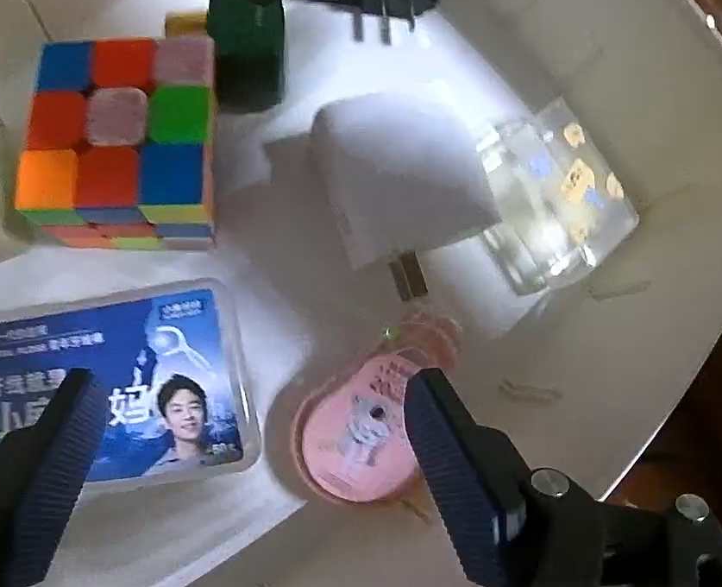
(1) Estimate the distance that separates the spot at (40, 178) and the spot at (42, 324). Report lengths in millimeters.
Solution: Around 43 mm.
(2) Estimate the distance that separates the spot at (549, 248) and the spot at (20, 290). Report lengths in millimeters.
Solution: Around 192 mm.
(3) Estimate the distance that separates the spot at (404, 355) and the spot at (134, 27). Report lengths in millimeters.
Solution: Around 164 mm.
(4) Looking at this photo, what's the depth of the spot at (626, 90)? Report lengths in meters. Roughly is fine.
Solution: Around 0.19 m.
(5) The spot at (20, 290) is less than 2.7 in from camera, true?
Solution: Nope.
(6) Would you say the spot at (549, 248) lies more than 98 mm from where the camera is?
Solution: Yep.
